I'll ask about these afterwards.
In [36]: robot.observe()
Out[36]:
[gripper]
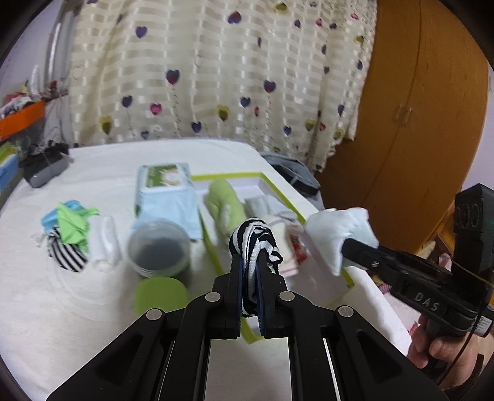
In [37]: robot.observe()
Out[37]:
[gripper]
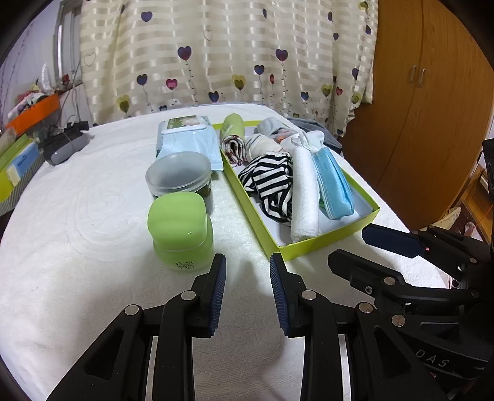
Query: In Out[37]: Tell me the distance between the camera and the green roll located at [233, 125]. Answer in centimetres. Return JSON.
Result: {"estimate_cm": 27.3}
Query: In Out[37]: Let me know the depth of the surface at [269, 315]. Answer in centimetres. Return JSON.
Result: {"estimate_cm": 14.1}
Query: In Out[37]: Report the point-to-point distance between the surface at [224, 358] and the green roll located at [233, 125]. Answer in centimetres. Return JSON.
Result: {"estimate_cm": 29.2}
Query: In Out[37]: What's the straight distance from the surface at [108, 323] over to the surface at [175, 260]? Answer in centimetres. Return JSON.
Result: {"estimate_cm": 9.6}
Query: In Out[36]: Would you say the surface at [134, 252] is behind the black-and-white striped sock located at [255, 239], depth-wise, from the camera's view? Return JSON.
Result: {"estimate": true}
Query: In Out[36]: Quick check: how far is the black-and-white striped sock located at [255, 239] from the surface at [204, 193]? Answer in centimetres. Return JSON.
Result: {"estimate_cm": 24.2}
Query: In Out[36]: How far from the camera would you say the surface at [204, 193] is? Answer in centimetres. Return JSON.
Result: {"estimate_cm": 34.2}
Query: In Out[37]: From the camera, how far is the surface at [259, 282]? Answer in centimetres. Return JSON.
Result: {"estimate_cm": 16.3}
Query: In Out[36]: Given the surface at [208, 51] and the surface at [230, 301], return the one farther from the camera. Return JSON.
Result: {"estimate": "surface at [208, 51]"}
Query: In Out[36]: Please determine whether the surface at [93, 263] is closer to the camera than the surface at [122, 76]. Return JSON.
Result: {"estimate": true}
